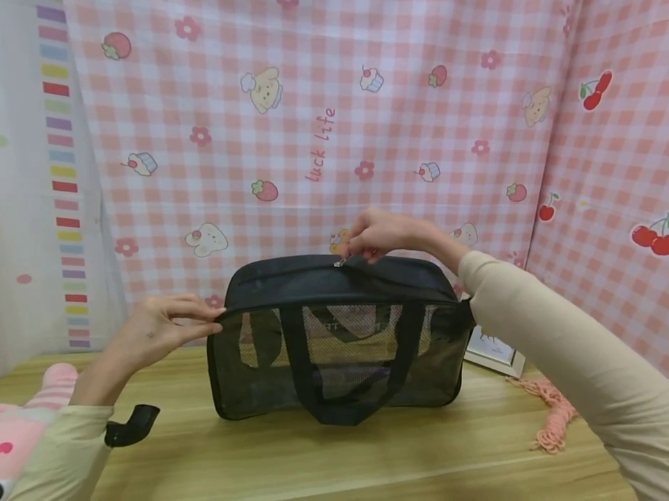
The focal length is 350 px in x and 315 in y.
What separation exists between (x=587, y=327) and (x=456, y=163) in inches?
19.27

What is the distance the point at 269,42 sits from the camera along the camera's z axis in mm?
563

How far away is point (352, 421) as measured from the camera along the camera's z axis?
0.495 m

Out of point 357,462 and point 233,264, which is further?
point 233,264

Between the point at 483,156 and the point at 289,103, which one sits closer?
the point at 289,103

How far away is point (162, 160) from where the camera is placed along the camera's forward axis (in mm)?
598

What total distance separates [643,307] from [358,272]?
446 millimetres

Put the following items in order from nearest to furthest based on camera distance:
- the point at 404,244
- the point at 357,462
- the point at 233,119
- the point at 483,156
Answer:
1. the point at 404,244
2. the point at 357,462
3. the point at 233,119
4. the point at 483,156

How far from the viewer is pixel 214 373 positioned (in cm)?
48.0

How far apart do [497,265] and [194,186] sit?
515mm

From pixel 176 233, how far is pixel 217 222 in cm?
7.6

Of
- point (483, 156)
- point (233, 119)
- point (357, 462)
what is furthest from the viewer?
point (483, 156)

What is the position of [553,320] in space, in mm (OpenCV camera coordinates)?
(174, 62, 266)

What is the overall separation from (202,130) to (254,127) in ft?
0.269

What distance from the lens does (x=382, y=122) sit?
24.15 inches

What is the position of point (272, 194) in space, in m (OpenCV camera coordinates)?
(-0.112, -0.113, 0.637)

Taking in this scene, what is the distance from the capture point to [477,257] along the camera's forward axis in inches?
12.93

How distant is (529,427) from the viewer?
20.79 inches

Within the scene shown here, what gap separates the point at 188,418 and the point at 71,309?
34.4 cm

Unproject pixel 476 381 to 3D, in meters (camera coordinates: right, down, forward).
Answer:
(0.267, 0.274, 0.641)

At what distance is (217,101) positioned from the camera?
1.892ft

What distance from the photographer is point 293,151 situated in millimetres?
621

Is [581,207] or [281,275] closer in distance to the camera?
[281,275]
